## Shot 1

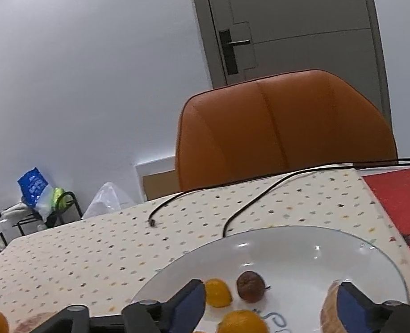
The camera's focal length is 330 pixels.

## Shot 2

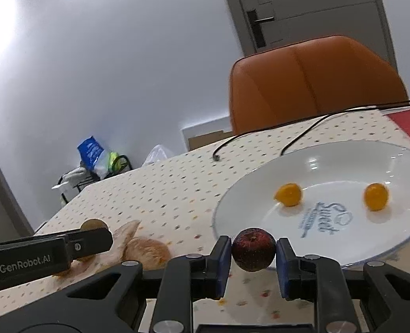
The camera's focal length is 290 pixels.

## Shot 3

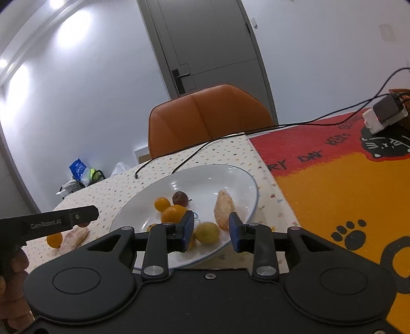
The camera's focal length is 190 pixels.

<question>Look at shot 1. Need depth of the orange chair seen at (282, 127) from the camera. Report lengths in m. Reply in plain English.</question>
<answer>Measured from the camera, the orange chair seen at (282, 127) is 0.706 metres away.</answer>
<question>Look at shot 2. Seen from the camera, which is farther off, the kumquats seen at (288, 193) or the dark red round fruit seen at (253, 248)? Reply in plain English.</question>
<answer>Of the kumquats seen at (288, 193) and the dark red round fruit seen at (253, 248), the more remote from the camera is the kumquats.</answer>
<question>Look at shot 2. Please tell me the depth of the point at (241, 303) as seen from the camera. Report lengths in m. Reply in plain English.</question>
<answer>From the look of it, the point at (241, 303) is 0.211 metres from the camera.</answer>
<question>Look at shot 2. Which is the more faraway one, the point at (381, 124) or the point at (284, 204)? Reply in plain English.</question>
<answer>Of the point at (381, 124) and the point at (284, 204), the one sitting further away is the point at (381, 124).</answer>
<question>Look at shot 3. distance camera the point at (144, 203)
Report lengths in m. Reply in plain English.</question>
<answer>In camera coordinates, the point at (144, 203) has a depth of 0.298 metres.</answer>
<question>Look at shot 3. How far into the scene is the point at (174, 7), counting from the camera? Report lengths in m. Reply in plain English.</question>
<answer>From the lens, the point at (174, 7) is about 1.235 metres away.</answer>
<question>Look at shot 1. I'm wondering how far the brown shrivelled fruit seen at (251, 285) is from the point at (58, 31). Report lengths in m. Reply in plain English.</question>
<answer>The real-world distance between the point at (58, 31) and the brown shrivelled fruit seen at (251, 285) is approximately 1.946 metres.</answer>
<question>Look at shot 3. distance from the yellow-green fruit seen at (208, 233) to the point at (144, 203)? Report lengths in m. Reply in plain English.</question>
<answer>A straight line from the yellow-green fruit seen at (208, 233) to the point at (144, 203) would be 0.148 metres long.</answer>
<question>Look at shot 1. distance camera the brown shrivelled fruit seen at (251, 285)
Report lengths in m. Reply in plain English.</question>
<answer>Looking through the camera, the brown shrivelled fruit seen at (251, 285) is about 0.253 metres away.</answer>
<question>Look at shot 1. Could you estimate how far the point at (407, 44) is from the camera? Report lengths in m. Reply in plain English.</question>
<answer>The depth of the point at (407, 44) is 1.159 metres.</answer>
